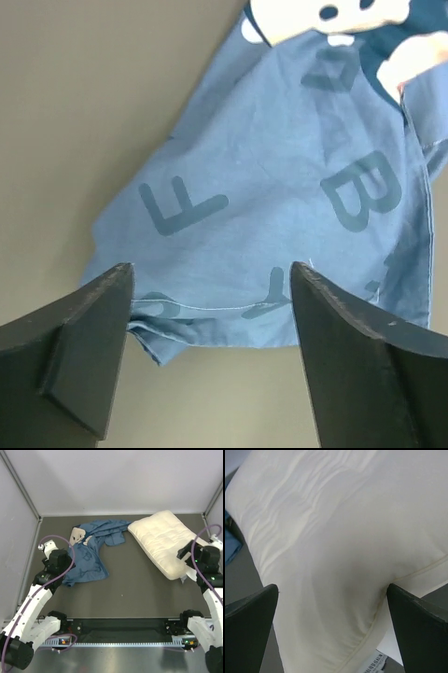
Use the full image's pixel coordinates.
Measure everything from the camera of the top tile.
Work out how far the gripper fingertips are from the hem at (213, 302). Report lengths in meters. 0.096 m.
